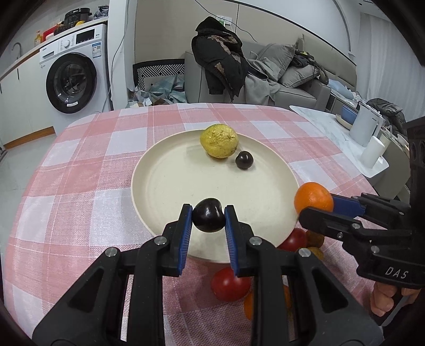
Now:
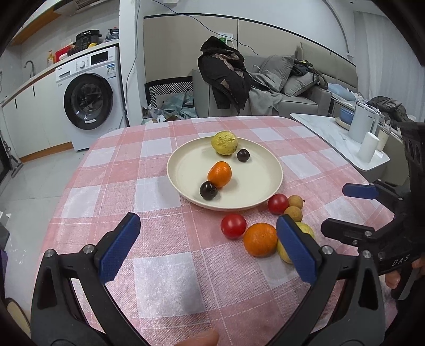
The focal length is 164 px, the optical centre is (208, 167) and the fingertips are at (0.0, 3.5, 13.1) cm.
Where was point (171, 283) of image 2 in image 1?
out of view
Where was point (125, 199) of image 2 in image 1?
[79, 222]
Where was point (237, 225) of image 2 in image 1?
[236, 286]
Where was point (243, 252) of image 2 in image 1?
[241, 316]
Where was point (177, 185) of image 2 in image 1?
[144, 207]
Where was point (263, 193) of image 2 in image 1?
[273, 224]
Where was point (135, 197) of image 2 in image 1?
[91, 221]
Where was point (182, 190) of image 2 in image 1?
[153, 216]
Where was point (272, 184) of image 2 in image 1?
[285, 209]
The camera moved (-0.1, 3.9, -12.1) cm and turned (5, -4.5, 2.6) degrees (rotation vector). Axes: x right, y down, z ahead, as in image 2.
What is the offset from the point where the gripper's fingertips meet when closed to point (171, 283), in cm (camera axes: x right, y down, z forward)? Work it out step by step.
Match in image 1: out of view, so can't triangulate
Depth: about 18.2 cm
Right of the camera: about -5.1 cm
Down from the camera: about 16.1 cm
Offset = (right, down, depth) - fingertips = (-5.1, 16.1, 18.2) - (0.0, 3.5, 13.1) = (-5.1, 12.6, 5.1) cm
If I closed now, would that point be between the fingertips? no
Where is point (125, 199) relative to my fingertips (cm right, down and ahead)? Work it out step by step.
Match in image 1: (79, 222)
Lens distortion: too large to triangulate
Depth: about 30.2 cm
Right of the camera: about -17.1 cm
Down from the camera: about 6.6 cm
Offset = (right, down, depth) - fingertips = (-17.1, 6.6, 30.2) - (0.0, 3.5, 13.1) = (-17.1, 3.1, 17.1) cm
If I closed now, would that point be between the fingertips? no
